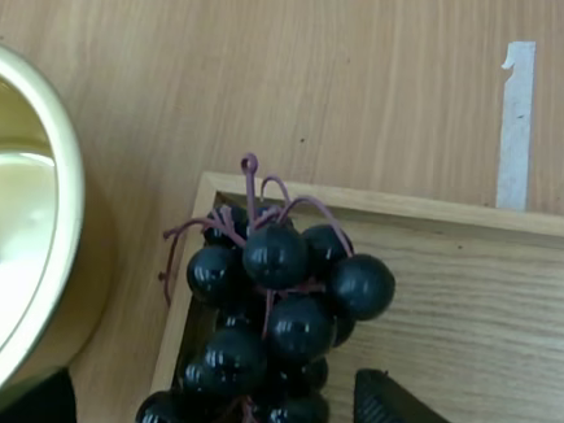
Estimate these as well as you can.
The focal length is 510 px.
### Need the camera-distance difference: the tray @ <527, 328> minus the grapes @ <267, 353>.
42 mm.

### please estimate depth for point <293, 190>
209 mm.

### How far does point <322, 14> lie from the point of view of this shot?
263 mm.

